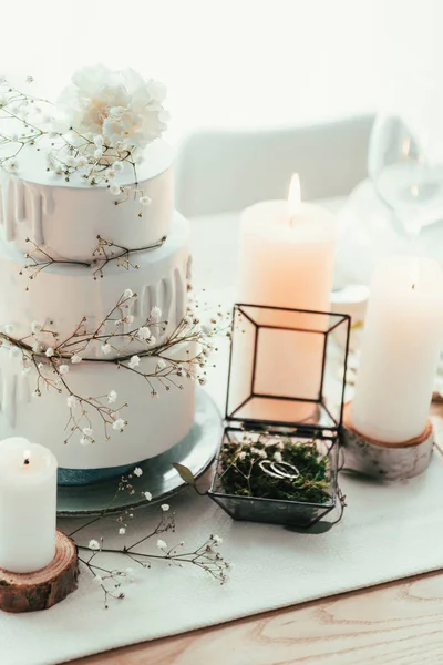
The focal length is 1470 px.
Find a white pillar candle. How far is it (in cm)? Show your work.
Location: (291, 285)
Opposite edges: (287, 418), (296, 174)
Size in pixels = sqrt((296 - 287)^2 + (418 - 174)^2) = 244 px
True size ≈ 19.1 cm
Distance = focal length * true size / size in pixels = 1470 * 19.1 / 244 = 115.1 cm
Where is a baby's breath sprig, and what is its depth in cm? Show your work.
Location: (138, 548)
Opposite edges: (76, 544), (219, 552)
Size in pixels = sqrt((219 - 76)^2 + (552 - 544)^2) = 143 px
True size ≈ 10.3 cm
Distance = focal length * true size / size in pixels = 1470 * 10.3 / 143 = 105.9 cm
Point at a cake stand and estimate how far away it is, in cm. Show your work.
Location: (152, 470)
Opposite edges: (60, 517), (222, 429)
Size in pixels = sqrt((222 - 60)^2 + (517 - 429)^2) = 184 px
True size ≈ 13.8 cm
Distance = focal length * true size / size in pixels = 1470 * 13.8 / 184 = 110.2 cm
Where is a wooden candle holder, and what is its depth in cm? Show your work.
Location: (385, 452)
Opposite edges: (343, 447), (430, 460)
Size in pixels = sqrt((430 - 343)^2 + (460 - 447)^2) = 88 px
True size ≈ 6.8 cm
Distance = focal length * true size / size in pixels = 1470 * 6.8 / 88 = 113.6 cm
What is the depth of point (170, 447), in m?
1.11
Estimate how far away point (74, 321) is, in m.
1.03
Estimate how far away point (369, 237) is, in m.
1.36
